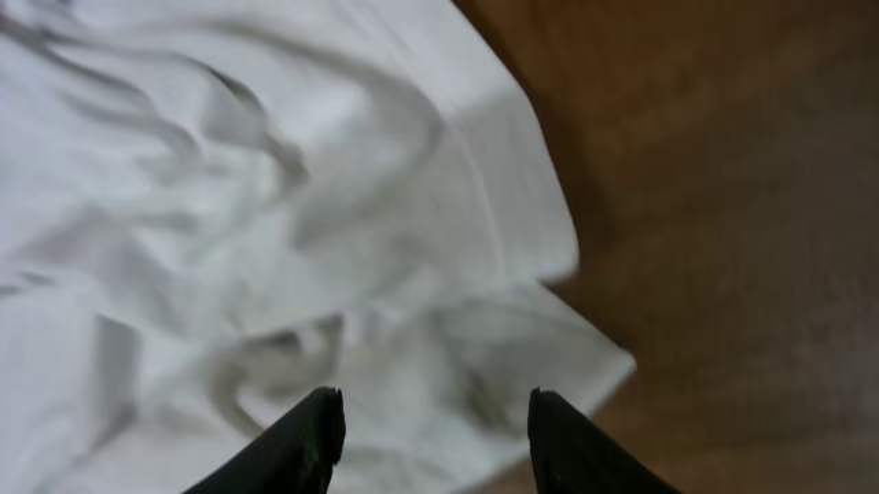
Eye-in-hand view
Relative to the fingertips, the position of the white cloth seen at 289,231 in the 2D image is higher.
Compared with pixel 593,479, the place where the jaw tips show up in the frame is higher.
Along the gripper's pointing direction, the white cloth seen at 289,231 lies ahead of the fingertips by 81 millimetres.
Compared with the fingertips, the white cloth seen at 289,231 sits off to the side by 55 millimetres left.
